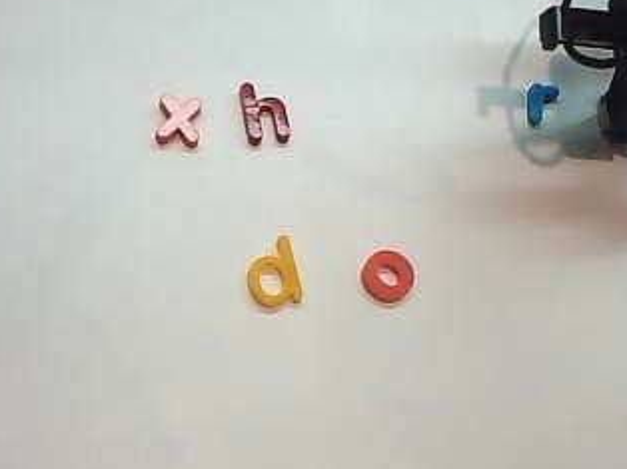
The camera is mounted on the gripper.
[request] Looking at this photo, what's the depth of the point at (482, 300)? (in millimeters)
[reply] Roughly 436 millimeters from the viewpoint.
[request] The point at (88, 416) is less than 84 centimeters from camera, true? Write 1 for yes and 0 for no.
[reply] 1
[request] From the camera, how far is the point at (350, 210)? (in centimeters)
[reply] Somewhere near 44.2 centimeters.
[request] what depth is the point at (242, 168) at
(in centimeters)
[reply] 44.1 centimeters or so.
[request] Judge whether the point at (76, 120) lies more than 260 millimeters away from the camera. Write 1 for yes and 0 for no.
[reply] 1
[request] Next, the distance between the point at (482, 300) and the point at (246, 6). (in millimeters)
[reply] I'd say 194 millimeters.
